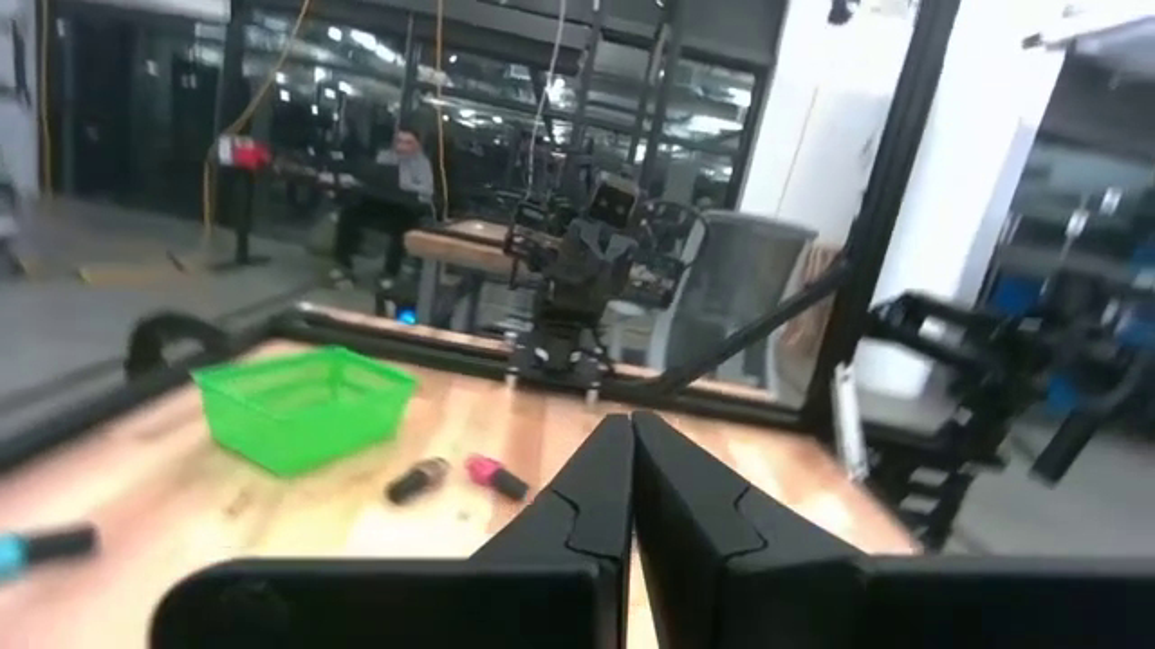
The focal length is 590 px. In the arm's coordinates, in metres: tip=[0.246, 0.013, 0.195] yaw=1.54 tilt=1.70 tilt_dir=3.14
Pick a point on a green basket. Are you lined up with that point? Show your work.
Green basket: pixel (271, 422)
Where the gripper would land, going straight down: below the image
Offset right in the image ≈ -0.215 m
Offset up in the image ≈ 0.307 m
Image right, in the arm's axes = (cos(yaw), sin(yaw)) = (cos(1.54), sin(1.54)) = (0.031, 1.000)
Image up, in the arm's axes = (-sin(yaw), cos(yaw)) = (-1.000, 0.031)
Move = offset right × image right + offset up × image up = -0.215 × (0.031, 1.000) + 0.307 × (-1.000, 0.031) = (-0.314, -0.205) m
Target = tip + move = (0.246, 0.013) + (-0.314, -0.205) = (-0.068, -0.192) m
Length of the move = √((-0.314)² + (-0.205)²) = 0.375 m
Lined up (within 0.02 m)? 0.375 ≥ 0.02, so no
